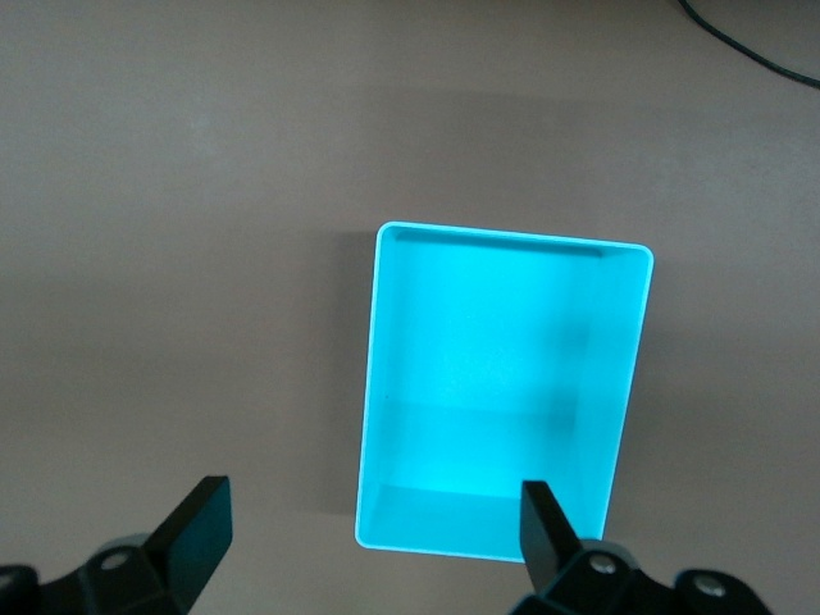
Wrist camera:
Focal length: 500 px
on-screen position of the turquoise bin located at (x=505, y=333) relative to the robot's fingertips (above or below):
above
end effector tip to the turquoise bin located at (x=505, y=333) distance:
39.4 cm
